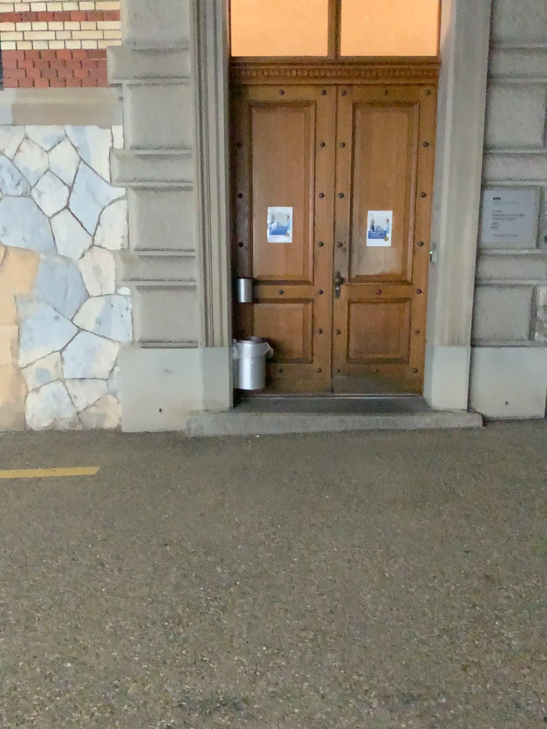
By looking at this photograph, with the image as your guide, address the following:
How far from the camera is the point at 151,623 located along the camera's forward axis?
8.41ft

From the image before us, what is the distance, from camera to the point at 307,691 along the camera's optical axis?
2.15 m

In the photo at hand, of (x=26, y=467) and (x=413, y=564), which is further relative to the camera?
(x=26, y=467)

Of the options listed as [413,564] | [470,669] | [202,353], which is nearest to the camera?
[470,669]

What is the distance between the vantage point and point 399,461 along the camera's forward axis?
4.28 meters

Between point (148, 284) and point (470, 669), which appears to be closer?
point (470, 669)

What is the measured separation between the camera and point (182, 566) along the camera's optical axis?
3.00 metres

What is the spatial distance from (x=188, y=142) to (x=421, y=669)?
13.3 ft

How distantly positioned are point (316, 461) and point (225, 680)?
7.25 feet

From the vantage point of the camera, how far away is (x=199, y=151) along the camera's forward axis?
15.5 feet

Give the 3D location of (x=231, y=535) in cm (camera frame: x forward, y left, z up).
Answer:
(330, 23, -98)

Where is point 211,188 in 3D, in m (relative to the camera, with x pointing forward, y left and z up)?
(4.74, 0.48, 1.32)

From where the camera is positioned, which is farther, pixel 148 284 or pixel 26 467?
pixel 148 284

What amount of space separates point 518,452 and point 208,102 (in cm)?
348

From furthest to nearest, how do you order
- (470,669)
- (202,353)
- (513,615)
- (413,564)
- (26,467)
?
(202,353), (26,467), (413,564), (513,615), (470,669)

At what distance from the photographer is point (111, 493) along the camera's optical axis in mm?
3895

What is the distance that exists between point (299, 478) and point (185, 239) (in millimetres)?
2119

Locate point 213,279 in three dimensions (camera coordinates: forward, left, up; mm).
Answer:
(4887, 474, 626)

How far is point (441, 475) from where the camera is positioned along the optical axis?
13.1ft

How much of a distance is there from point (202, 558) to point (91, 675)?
2.90 ft

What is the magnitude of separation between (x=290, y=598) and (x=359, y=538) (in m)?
0.65

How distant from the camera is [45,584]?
289 centimetres

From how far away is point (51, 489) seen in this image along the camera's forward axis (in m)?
3.98
